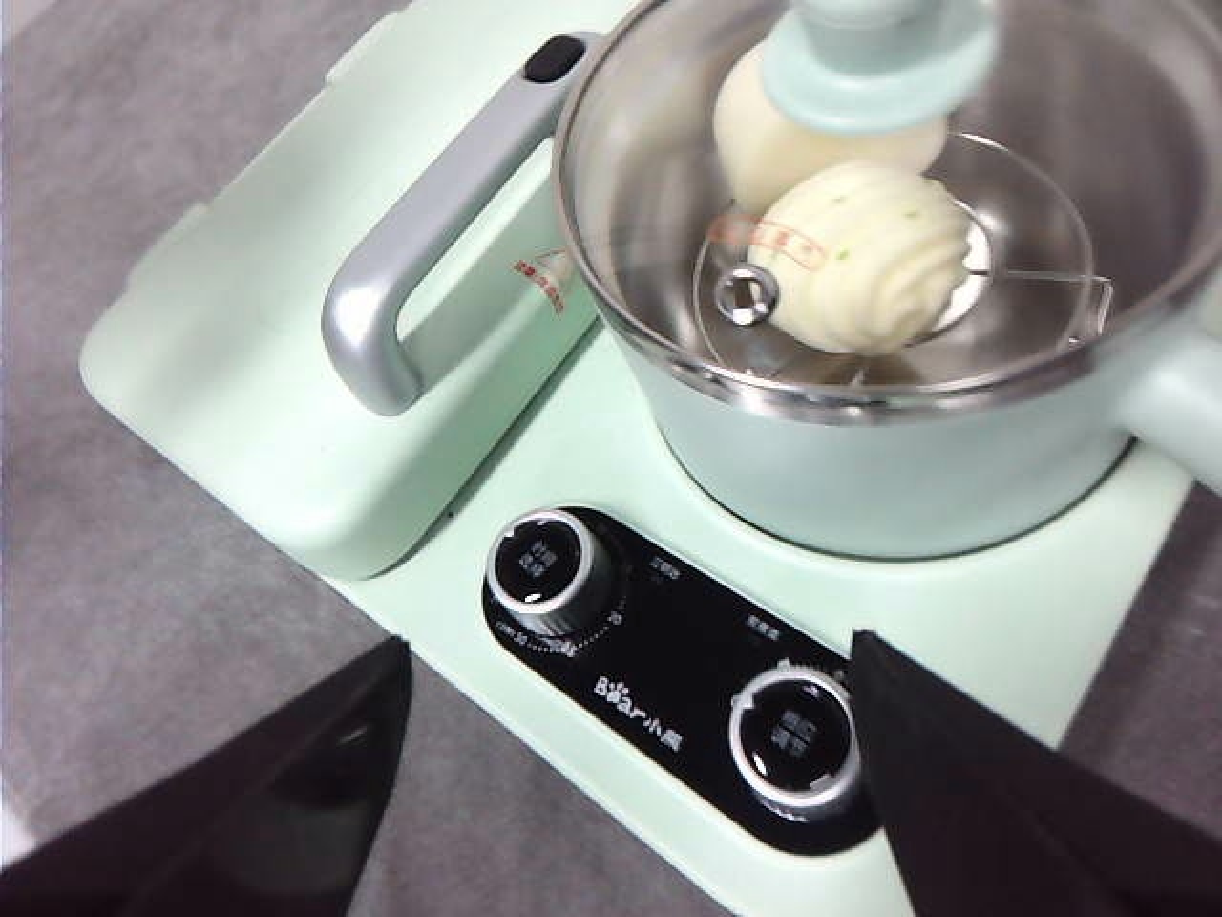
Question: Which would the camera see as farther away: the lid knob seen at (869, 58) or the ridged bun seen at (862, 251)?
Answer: The ridged bun is the farther one.

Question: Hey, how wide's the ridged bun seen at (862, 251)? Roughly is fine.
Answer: Roughly 6 cm.

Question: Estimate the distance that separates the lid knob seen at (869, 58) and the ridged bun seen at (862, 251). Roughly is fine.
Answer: Just about 5 cm.

